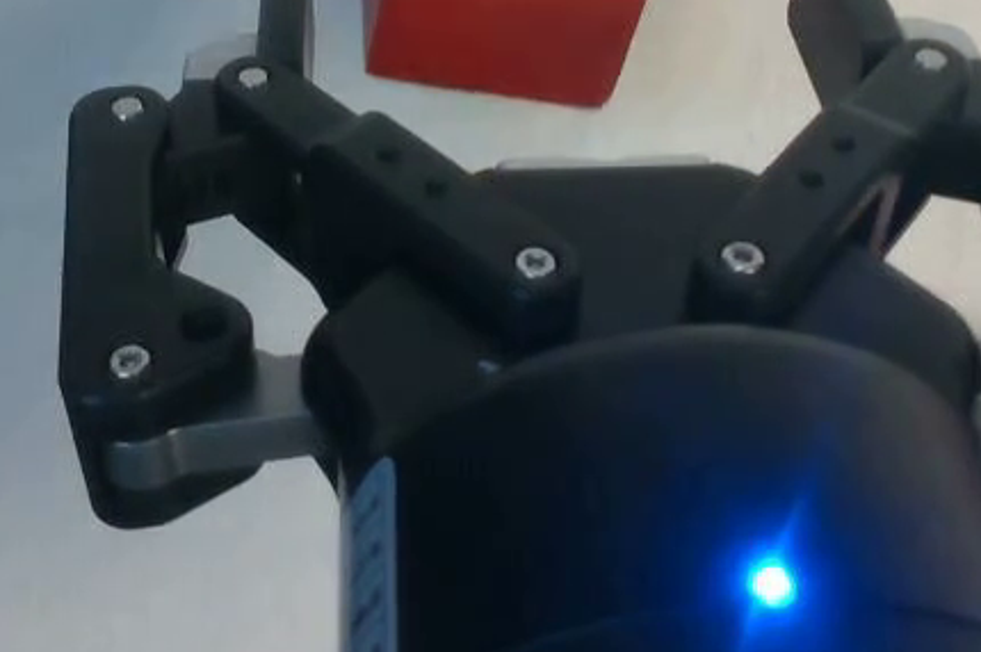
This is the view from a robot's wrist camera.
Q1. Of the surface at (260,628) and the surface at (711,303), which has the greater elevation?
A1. the surface at (711,303)

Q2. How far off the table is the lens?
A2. 27.8cm

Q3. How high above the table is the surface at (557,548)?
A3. 20.9cm

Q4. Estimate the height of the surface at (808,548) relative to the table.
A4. 21.1cm

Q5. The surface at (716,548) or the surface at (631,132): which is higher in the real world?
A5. the surface at (716,548)

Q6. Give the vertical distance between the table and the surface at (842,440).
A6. 20.1cm

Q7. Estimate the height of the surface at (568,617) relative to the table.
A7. 21.5cm

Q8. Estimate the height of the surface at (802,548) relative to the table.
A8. 21.1cm

